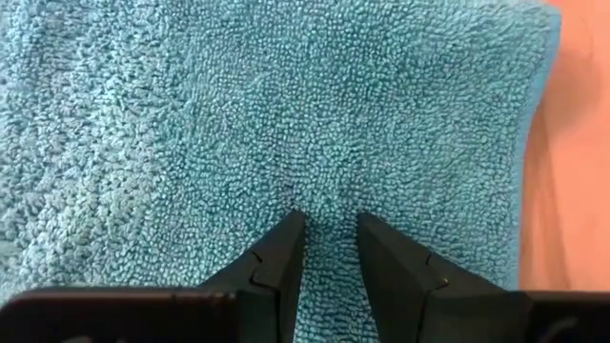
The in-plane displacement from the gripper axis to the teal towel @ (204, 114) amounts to 5 centimeters to the left and 4 centimeters up.
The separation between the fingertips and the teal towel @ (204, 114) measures 6 centimeters.
